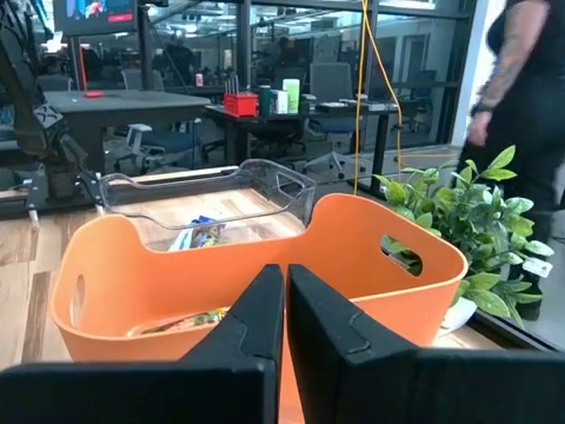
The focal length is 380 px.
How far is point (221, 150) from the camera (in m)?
3.447
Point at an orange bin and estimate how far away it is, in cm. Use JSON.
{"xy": [128, 286], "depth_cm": 36.2}
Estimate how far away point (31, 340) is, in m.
0.364
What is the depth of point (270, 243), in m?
0.412
